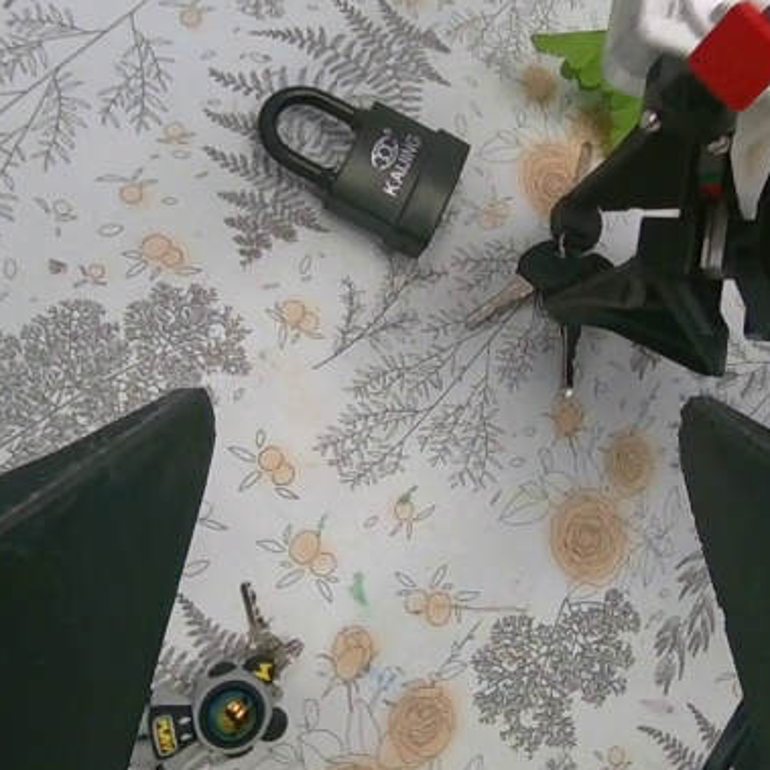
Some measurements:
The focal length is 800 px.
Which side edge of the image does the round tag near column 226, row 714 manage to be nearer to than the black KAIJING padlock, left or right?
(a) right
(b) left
(b) left
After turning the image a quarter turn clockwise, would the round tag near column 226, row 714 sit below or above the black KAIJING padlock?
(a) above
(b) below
(a) above
